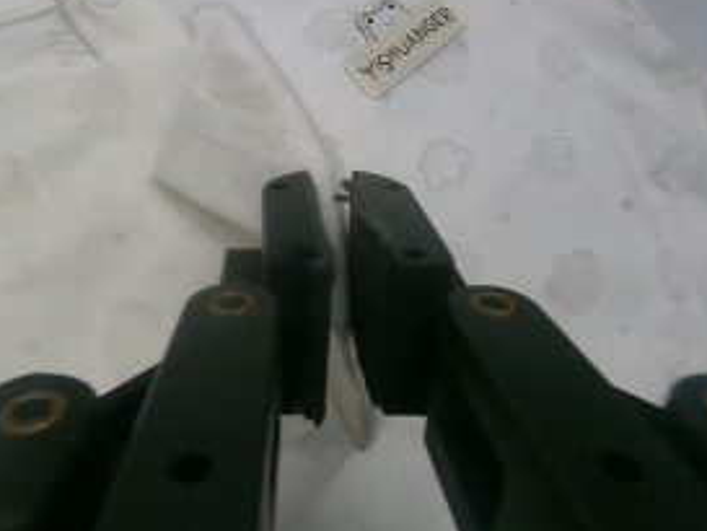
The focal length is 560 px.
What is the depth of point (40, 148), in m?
0.125
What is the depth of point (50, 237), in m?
0.120
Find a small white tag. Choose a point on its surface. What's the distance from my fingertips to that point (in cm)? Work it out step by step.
Where the fingertips would meet: pixel (317, 250), depth ≈ 10.8 cm
Small white tag: pixel (381, 63), depth ≈ 15.3 cm
Forward = object depth - fingertip depth = 15.3 - 10.8 = 4.5 cm
Right of the fingertips ≈ 2.0 cm
Down from the fingertips ≈ -5.3 cm
Total distance = √(forward² + right² + down²) = √(4.5² + 2.0² + (-5.3)²) = 7.2 cm
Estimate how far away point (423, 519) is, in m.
0.119
